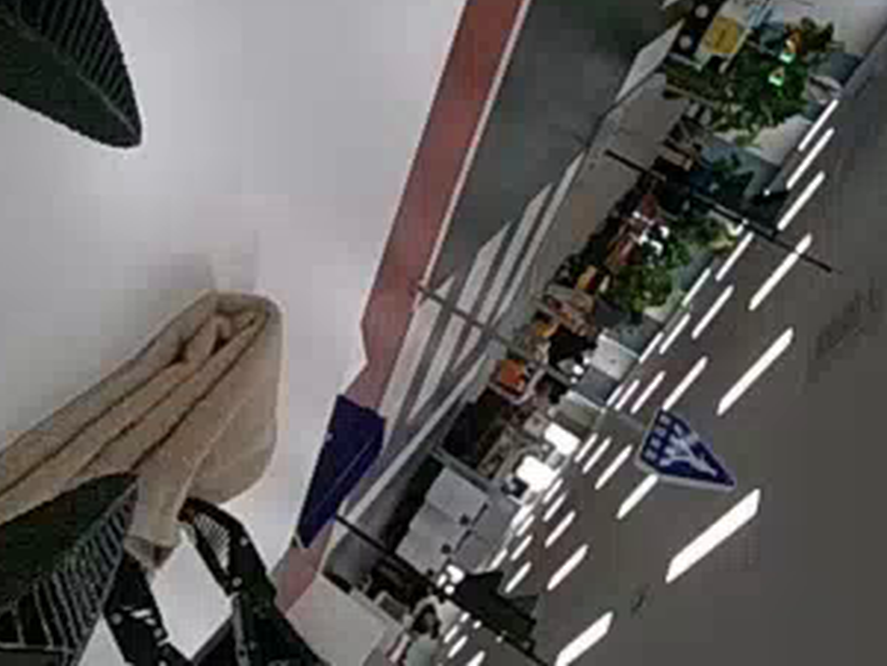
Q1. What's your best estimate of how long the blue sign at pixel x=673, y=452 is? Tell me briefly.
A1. around 0.50 meters

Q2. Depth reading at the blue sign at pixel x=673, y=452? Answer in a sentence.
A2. The blue sign at pixel x=673, y=452 sits about 3.32 meters away.

